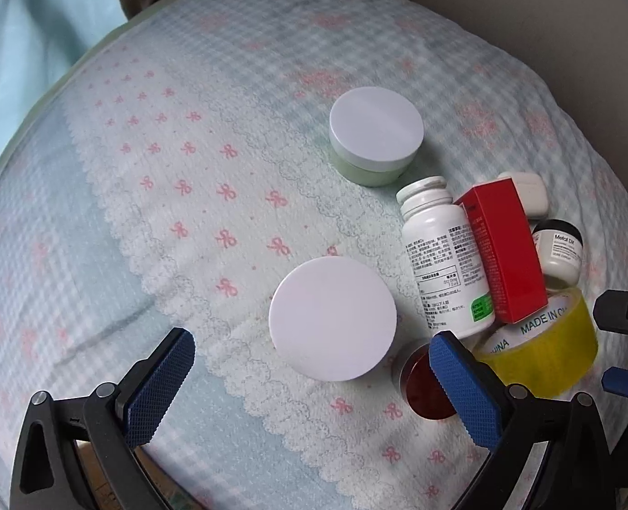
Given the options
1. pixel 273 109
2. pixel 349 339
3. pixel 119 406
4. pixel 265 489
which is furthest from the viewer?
pixel 273 109

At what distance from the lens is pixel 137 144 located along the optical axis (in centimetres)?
22.0

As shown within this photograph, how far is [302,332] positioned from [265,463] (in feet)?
0.43

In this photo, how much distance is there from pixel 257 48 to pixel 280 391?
33.2 centimetres

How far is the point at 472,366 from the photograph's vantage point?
0.08m

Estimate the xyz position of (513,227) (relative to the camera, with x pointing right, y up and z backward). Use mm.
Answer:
(144, 20, -163)

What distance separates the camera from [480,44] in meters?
0.25

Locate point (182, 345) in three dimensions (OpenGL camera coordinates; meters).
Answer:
(-0.052, -0.036, -0.097)

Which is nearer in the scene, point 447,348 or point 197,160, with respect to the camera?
point 447,348

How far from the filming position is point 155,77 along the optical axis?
0.24m

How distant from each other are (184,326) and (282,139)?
0.17m

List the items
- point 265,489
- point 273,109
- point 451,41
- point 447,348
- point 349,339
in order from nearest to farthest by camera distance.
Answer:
point 447,348
point 349,339
point 265,489
point 273,109
point 451,41

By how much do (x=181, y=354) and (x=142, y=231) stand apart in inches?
6.01

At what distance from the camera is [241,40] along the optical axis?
244 millimetres

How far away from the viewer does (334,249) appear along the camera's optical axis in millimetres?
200

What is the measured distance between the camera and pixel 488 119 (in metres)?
0.21

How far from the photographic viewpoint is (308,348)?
14.0 centimetres

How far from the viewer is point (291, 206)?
20.6cm

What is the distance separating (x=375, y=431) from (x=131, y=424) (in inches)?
6.84

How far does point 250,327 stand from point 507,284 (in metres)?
0.18

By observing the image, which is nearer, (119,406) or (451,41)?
(119,406)

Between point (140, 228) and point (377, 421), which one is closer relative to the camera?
point (377, 421)

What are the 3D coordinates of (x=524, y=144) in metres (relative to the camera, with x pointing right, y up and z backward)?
(0.217, 0.113, -0.210)
